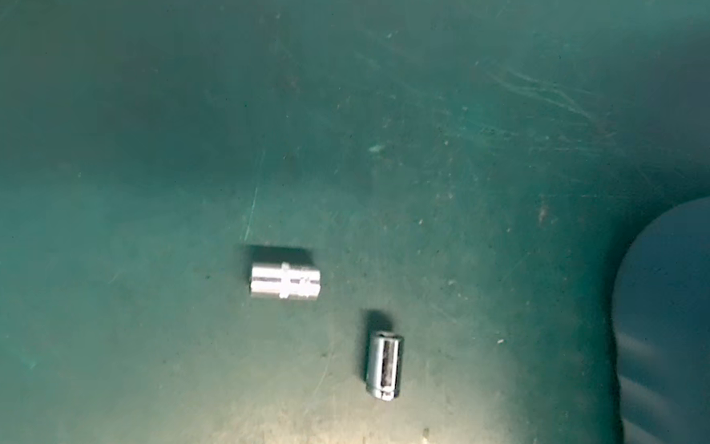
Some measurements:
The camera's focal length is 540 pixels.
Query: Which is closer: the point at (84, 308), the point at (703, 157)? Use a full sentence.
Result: Between the point at (84, 308) and the point at (703, 157), the one closer to the camera is the point at (84, 308).
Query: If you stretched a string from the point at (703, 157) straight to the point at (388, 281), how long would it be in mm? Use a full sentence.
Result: The point at (703, 157) and the point at (388, 281) sit about 135 millimeters from each other.
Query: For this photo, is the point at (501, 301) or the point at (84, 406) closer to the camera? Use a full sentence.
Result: Between the point at (501, 301) and the point at (84, 406), the one that comes first in depth is the point at (84, 406).
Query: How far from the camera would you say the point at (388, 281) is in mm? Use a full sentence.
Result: The picture puts the point at (388, 281) at a depth of 211 millimeters.
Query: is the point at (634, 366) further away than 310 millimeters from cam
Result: nope
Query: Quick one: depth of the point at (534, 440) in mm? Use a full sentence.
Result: The picture puts the point at (534, 440) at a depth of 230 millimeters.
